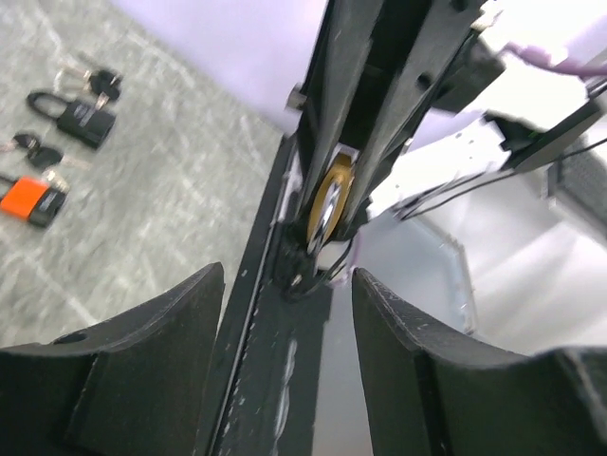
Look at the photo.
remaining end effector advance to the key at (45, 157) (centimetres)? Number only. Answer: 23.6
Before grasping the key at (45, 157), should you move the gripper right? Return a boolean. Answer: False
